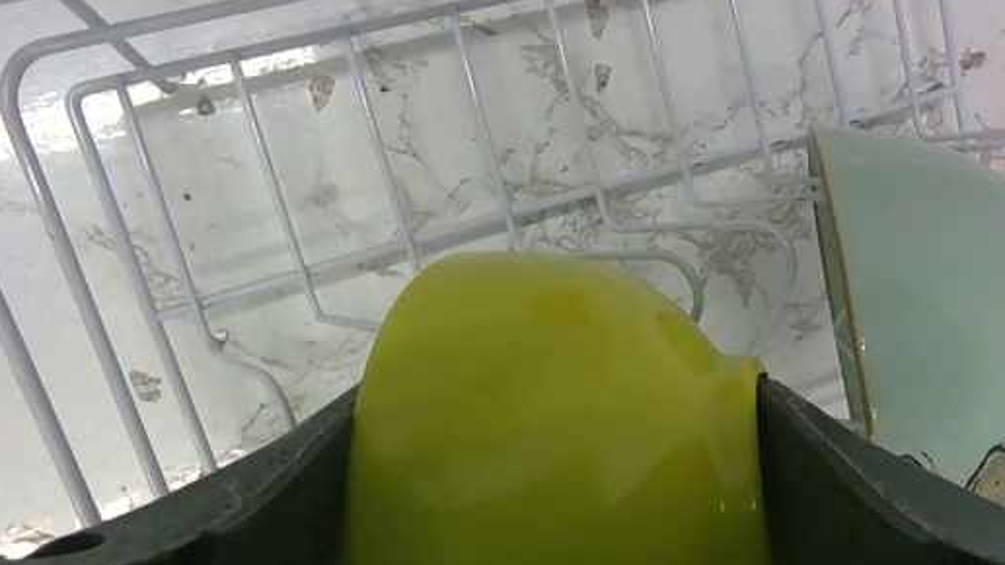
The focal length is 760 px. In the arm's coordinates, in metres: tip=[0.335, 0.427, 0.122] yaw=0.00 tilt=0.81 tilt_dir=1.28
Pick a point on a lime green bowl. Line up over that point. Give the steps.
Lime green bowl: pixel (559, 562)
Where the gripper would land: (571, 402)
Gap right in the image ≈ -0.012 m
Gap up in the image ≈ -0.017 m
Image right, in the arm's axes = (cos(yaw), sin(yaw)) = (cos(0.00), sin(0.00)) = (1.000, 0.000)
Image up, in the arm's axes = (-sin(yaw), cos(yaw)) = (0.000, 1.000)
Move = gap right · image right + gap up · image up = -0.012 · (1.000, 0.000) + (-0.017) · (0.000, 1.000) = (-0.012, -0.017) m
Target = tip + move = (0.335, 0.427) + (-0.012, -0.017) = (0.323, 0.410) m
Distance to move = √((-0.012)² + (-0.017)²) = 0.021 m
Lined up before the move (within 0.02 m)? 0.021 ≥ 0.02, so no
